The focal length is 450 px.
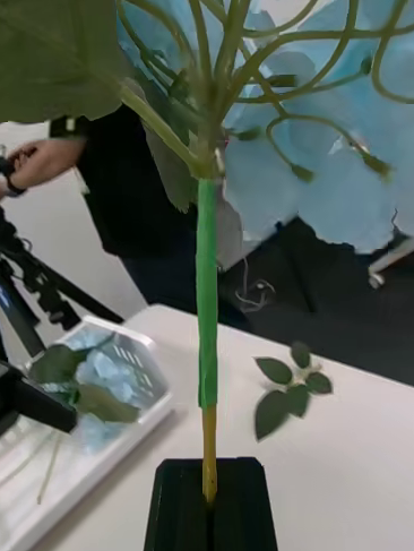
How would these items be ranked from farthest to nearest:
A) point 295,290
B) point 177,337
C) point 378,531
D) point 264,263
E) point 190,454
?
point 264,263, point 295,290, point 177,337, point 190,454, point 378,531

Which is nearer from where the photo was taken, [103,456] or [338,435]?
[338,435]

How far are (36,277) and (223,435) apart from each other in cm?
61.3

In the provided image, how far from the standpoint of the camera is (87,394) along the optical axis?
64.1 cm

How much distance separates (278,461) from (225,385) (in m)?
0.180

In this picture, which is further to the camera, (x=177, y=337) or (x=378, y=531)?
(x=177, y=337)

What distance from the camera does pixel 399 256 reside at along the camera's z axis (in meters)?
2.030

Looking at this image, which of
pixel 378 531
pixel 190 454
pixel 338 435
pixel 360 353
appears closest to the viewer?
pixel 378 531

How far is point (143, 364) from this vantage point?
72.5 cm

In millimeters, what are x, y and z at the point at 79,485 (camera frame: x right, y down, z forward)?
(-167, 275, 592)

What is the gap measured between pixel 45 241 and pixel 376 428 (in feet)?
6.311

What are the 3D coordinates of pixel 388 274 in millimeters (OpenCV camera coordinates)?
(852, -7, 2095)

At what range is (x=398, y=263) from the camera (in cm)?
214.3

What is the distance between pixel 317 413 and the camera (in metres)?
0.575

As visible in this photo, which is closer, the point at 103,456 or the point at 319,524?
the point at 319,524

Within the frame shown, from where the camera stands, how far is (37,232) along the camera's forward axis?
211.2cm

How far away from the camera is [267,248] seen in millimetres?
2916

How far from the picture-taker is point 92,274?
7.531 feet

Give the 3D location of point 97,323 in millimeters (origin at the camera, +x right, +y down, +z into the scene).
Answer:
(-194, 84, 796)

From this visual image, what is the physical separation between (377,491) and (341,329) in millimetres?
1508

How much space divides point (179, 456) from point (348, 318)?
1.493m

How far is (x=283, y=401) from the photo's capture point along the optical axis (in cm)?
60.6

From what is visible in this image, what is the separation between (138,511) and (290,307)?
68.16 inches
